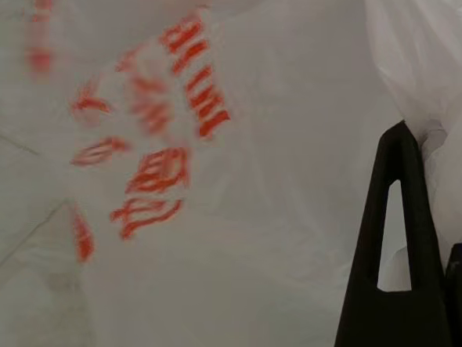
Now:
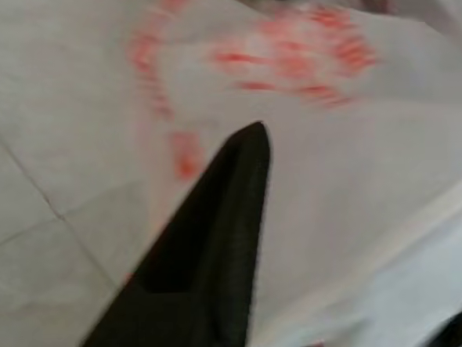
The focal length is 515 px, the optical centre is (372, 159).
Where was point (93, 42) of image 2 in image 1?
out of view
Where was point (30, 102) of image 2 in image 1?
out of view
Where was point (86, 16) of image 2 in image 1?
out of view
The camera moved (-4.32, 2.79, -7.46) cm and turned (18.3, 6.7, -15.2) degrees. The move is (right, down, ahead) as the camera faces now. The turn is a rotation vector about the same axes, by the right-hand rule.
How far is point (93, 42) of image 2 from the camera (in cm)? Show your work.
Same point in image 1: out of view, so can't triangulate
Depth by eye ≈ 51.5 cm
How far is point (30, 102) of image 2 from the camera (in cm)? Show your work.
Same point in image 1: out of view, so can't triangulate
Depth by eye ≈ 50.6 cm
